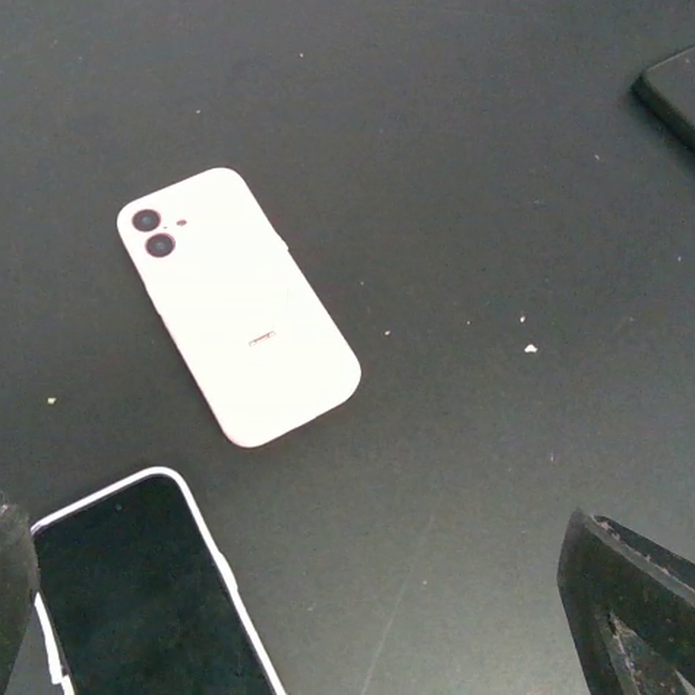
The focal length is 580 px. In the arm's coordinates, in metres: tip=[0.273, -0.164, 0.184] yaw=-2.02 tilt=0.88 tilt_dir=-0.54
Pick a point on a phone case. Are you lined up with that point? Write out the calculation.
Phone case: at (135, 479)
Going straight down, the gripper lands at: (256, 587)
Error right in the image ≈ -0.057 m
Error up in the image ≈ 0.045 m
Image right, in the arm's axes = (cos(yaw), sin(yaw)) = (cos(-2.02), sin(-2.02)) = (-0.434, -0.901)
Image up, in the arm's axes = (-sin(yaw), cos(yaw)) = (0.901, -0.434)
Move = error right · image right + error up · image up = -0.057 · (-0.434, -0.901) + 0.045 · (0.901, -0.434) = (0.065, 0.032) m
Goal = tip + move = (0.273, -0.164) + (0.065, 0.032) = (0.338, -0.132) m
Distance to move = √(0.065² + 0.032²) = 0.072 m
Lined up (within 0.02 m)? 0.072 ≥ 0.02, so no
